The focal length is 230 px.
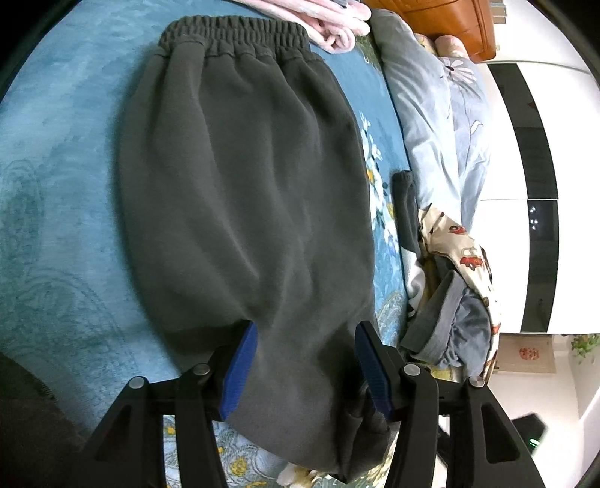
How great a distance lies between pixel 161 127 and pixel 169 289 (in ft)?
0.26

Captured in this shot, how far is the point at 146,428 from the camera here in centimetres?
4.4

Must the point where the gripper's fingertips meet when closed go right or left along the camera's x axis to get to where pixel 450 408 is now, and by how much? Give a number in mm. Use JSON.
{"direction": "right", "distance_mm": 52}

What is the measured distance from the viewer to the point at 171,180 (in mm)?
87

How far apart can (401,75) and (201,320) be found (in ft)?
2.11

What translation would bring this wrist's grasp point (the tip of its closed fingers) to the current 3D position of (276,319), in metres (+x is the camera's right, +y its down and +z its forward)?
(-0.017, 0.001, 0.012)

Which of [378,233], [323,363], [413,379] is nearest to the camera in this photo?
[413,379]

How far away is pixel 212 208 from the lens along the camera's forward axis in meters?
0.10

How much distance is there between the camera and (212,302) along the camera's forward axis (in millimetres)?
109

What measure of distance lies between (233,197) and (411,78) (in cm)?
58.1

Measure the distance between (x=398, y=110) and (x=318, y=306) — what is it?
0.51m

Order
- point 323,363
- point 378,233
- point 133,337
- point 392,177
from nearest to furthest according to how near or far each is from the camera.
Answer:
point 133,337
point 323,363
point 378,233
point 392,177

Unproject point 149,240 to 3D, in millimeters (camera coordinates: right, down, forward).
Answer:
(-71, -10, 89)

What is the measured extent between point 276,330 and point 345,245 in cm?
8.5

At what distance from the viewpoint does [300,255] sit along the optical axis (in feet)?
0.51

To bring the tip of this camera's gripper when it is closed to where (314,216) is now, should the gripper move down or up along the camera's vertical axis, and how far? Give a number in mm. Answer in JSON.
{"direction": "up", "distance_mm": 67}

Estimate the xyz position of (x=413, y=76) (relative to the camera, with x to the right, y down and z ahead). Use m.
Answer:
(0.271, -0.455, 0.382)

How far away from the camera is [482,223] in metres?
1.30

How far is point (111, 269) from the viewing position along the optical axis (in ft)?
0.31

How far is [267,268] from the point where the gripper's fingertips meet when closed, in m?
0.04

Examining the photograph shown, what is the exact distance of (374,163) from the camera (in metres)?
0.33

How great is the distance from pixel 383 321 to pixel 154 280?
0.31 metres

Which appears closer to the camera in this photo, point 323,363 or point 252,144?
point 252,144

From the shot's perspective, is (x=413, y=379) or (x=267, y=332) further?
(x=267, y=332)

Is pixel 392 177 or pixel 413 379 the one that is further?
pixel 392 177

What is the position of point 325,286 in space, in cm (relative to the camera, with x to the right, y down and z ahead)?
(1.7, 1.9, 17.3)

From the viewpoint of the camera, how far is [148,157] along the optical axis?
0.267 feet
